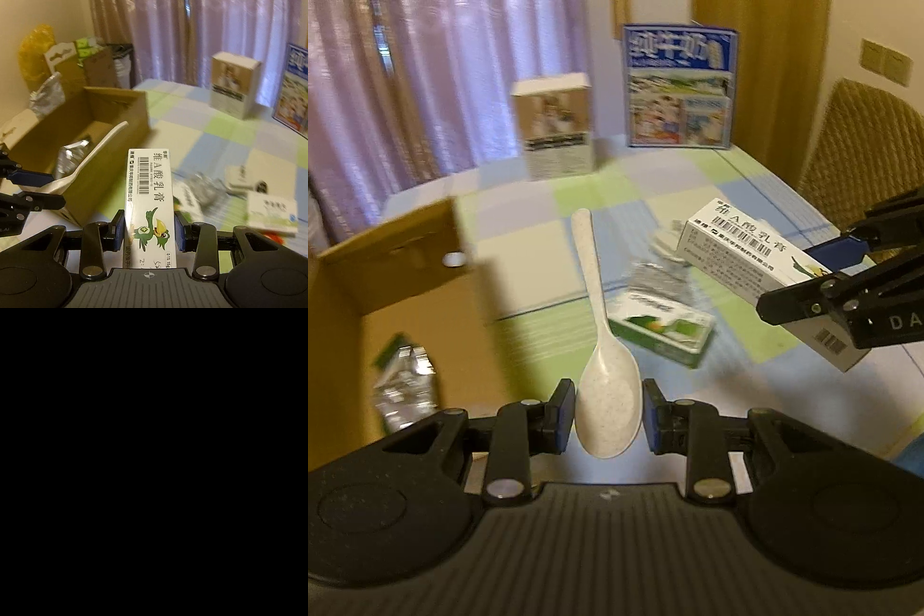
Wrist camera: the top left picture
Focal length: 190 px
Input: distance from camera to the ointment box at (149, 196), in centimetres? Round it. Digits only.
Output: 14
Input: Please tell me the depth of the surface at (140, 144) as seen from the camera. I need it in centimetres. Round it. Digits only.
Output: 52
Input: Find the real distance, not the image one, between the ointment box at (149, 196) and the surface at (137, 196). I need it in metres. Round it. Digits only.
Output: 0.01
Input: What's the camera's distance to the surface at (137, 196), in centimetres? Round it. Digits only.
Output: 14
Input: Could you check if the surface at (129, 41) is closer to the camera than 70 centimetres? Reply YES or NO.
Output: NO.
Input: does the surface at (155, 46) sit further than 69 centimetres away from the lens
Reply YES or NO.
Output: YES.
